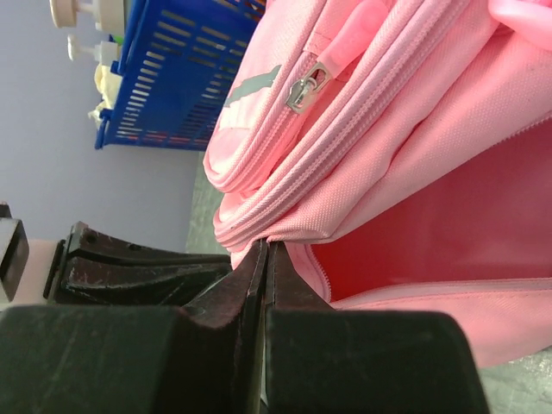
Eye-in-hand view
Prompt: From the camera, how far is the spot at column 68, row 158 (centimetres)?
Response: It's roughly 65.7 cm from the lens.

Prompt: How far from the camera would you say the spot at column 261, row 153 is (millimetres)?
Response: About 137 mm from the camera.

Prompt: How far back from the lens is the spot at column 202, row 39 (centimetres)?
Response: Approximately 38.3 cm.

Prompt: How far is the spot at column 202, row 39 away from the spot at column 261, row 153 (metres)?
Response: I get 0.310 m.

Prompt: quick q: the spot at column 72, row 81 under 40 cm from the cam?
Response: no

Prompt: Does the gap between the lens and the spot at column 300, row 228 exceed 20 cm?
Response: no

